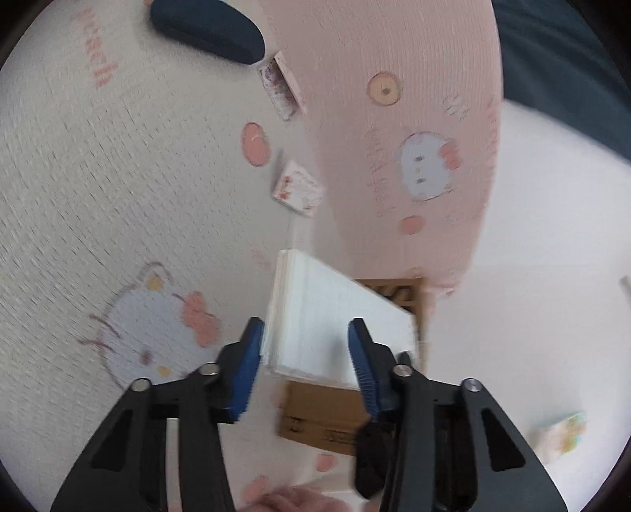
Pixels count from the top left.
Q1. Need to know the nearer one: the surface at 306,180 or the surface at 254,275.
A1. the surface at 254,275

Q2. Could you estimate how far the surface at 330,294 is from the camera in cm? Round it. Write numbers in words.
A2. fourteen centimetres

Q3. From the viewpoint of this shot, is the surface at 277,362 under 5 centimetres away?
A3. no

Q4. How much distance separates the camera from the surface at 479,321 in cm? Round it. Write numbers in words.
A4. seventy-one centimetres

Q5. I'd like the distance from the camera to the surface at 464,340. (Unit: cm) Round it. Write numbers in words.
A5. sixty-nine centimetres

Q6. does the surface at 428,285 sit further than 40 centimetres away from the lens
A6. yes

